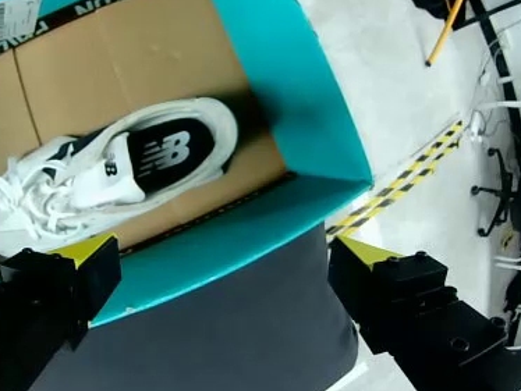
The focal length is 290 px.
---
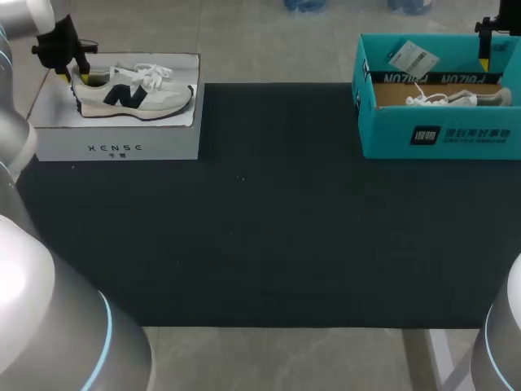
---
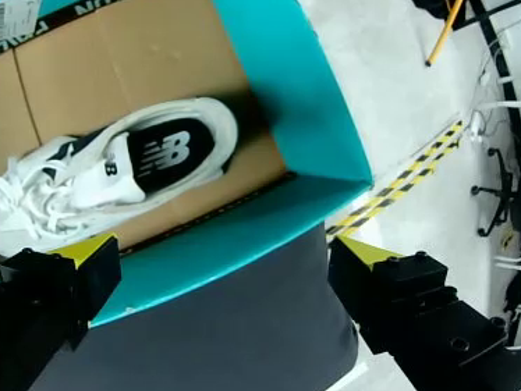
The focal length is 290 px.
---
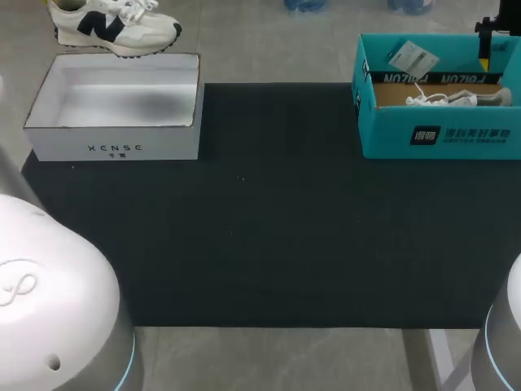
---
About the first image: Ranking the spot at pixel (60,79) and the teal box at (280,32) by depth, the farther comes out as the spot at pixel (60,79).
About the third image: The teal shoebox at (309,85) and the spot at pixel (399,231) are 148.0 cm apart.
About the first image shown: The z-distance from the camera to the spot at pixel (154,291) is 18.5 cm.
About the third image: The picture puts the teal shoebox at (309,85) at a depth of 22.7 cm.
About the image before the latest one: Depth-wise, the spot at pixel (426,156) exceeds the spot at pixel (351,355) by 105.6 cm.
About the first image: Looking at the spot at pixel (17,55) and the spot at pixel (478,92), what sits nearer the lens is the spot at pixel (17,55).
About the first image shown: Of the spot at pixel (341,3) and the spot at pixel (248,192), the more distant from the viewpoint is the spot at pixel (341,3).
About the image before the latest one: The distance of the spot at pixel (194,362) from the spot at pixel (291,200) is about 27.3 cm.
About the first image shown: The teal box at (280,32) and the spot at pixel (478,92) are 230.0 cm apart.
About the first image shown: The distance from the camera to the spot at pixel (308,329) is 40.8 cm.
